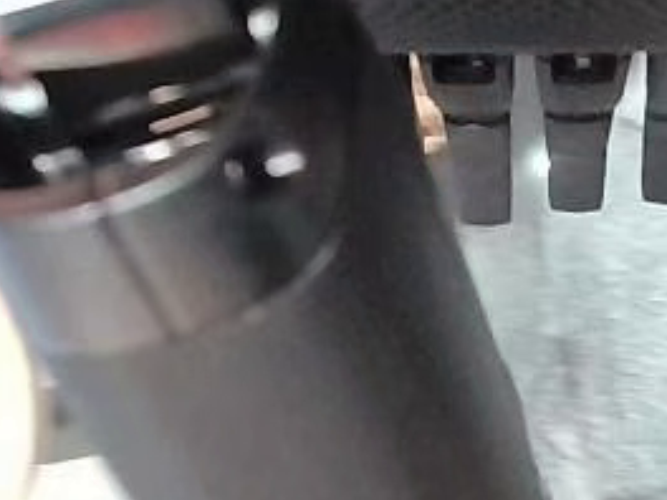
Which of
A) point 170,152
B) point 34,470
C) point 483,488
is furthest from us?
point 34,470

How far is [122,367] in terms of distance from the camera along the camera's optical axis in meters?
0.07

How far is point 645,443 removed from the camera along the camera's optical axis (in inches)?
23.78

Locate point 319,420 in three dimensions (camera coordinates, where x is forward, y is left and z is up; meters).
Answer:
(0.070, 0.001, -0.015)

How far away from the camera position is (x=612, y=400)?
24.79 inches

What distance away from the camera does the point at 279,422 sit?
0.07 meters

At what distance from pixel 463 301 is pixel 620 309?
59.3cm

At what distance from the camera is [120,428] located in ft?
0.23

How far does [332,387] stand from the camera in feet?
0.23

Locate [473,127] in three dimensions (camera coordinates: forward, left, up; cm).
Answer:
(12.7, -2.3, 2.1)

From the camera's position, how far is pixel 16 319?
0.227ft

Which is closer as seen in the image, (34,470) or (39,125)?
(39,125)

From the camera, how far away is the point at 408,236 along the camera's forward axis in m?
0.07

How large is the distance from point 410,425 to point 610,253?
0.60m

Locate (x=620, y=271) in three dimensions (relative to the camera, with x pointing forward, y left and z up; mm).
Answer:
(626, -243, -18)

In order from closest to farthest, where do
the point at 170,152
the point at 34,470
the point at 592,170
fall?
the point at 170,152 → the point at 592,170 → the point at 34,470

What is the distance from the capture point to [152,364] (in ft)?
0.22

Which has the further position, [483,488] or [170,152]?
[483,488]

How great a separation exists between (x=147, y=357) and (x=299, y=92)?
0.02 m

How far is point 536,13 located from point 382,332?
0.03m
